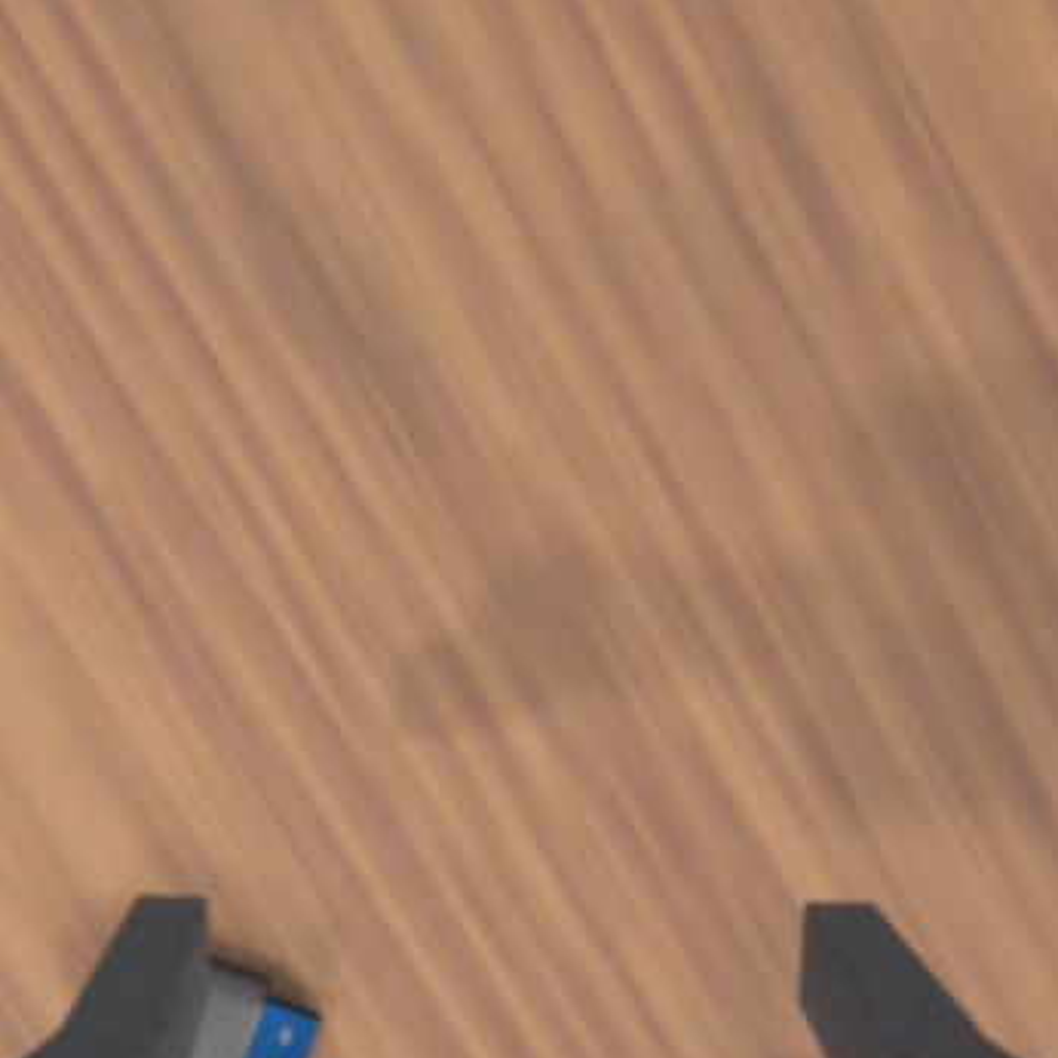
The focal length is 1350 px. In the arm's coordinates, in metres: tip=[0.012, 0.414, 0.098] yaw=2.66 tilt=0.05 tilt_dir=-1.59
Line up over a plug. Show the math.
Plug: pixel (249, 1035)
Where the gripper would land: (486, 759)
Offset right in the picture ~ -0.035 m
Offset up in the picture ~ -0.040 m
Picture right, in the arm's axes = (cos(yaw), sin(yaw)) = (cos(2.66), sin(2.66)) = (-0.886, 0.463)
Picture up, in the arm's axes = (-sin(yaw), cos(yaw)) = (-0.463, -0.886)
Move = offset right * picture right + offset up * picture up = -0.035 * (-0.886, 0.463) + (-0.040) * (-0.463, -0.886) = (0.050, 0.019) m
Target = tip + move = (0.012, 0.414) + (0.050, 0.019) = (0.062, 0.433) m
Distance to move = sqrt(0.050**2 + 0.019**2) = 0.053 m
Already lined up (within 0.02 m)? 0.053 >= 0.02, so no
